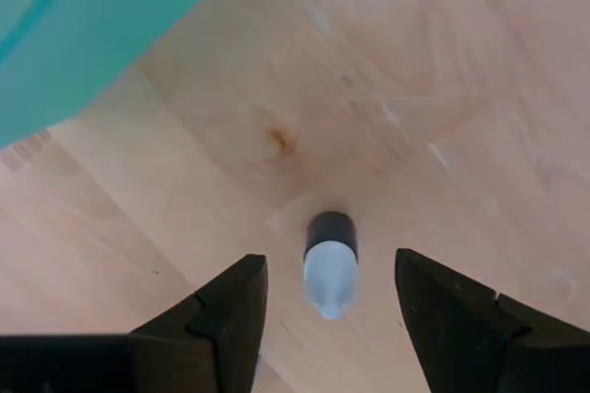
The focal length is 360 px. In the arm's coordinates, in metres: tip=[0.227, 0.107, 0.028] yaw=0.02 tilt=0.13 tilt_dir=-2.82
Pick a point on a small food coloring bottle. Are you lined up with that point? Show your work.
Small food coloring bottle: at (329, 266)
Going straight down, the gripper lands at: (334, 248)
Offset right in the image ≈ -0.001 m
Offset up in the image ≈ -0.004 m
Image right, in the arm's axes = (cos(yaw), sin(yaw)) = (cos(0.02), sin(0.02)) = (1.000, 0.020)
Image up, in the arm's axes = (-sin(yaw), cos(yaw)) = (-0.020, 1.000)
Move = offset right * image right + offset up * image up = -0.001 * (1.000, 0.020) + (-0.004) * (-0.020, 1.000) = (-0.001, -0.004) m
New position = tip + move = (0.227, 0.107) + (-0.001, -0.004) = (0.226, 0.103) m
Length of the move = sqrt((-0.001)^2 + (-0.004)^2) = 0.004 m
Lined up (within 0.02 m)? 0.004 < 0.02, so yes
